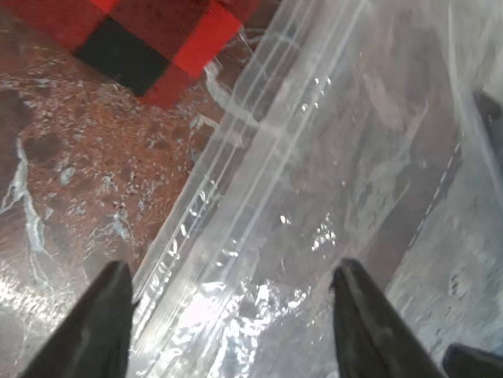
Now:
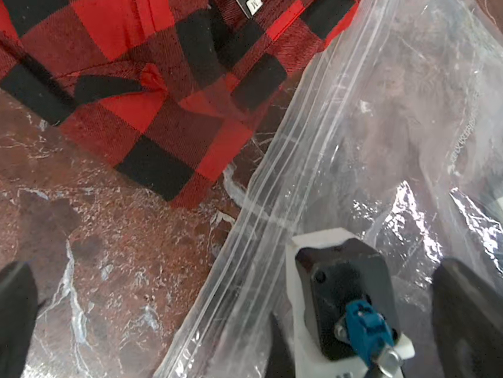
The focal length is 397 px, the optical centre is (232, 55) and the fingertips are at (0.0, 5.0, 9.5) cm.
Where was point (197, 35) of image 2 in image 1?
out of view
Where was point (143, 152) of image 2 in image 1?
[108, 36]
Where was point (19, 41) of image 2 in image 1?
out of view
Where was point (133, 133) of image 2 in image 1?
[94, 11]
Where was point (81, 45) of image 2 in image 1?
out of view
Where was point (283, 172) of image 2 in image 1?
[276, 75]
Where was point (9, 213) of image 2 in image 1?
out of view
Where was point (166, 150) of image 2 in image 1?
[137, 36]
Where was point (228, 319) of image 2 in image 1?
[210, 231]
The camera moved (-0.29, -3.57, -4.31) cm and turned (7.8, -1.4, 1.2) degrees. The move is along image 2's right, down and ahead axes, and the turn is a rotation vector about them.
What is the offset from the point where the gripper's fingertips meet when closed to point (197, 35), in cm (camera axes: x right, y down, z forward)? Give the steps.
Same point in image 1: out of view, so can't triangulate
Estimated depth ~ 23.5 cm
Right of the camera = (x - centre x) * depth / focal length = (197 - 232) * 23.5 / 397 = -2.1 cm
Down from the camera = (y - centre y) * depth / focal length = (35 - 55) * 23.5 / 397 = -1.2 cm
From the fingertips = (right, down, depth) - fingertips = (-2.1, -1.2, 23.5) - (0.0, 5.0, 9.5) = (-2.1, -6.2, 14.0) cm
Between the fingers? no
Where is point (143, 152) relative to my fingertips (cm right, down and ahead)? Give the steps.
Same point in image 1: (108, 36)
Lens distortion: small, but non-square pixels can throw off triangulation
Estimated depth ~ 24.1 cm
Right of the camera ~ -5.4 cm
Down from the camera ~ 5.5 cm
From the fingertips = (right, down, depth) - fingertips = (-5.4, 5.5, 24.1) - (0.0, 5.0, 9.5) = (-5.4, 0.5, 14.6) cm
Between the fingers? no
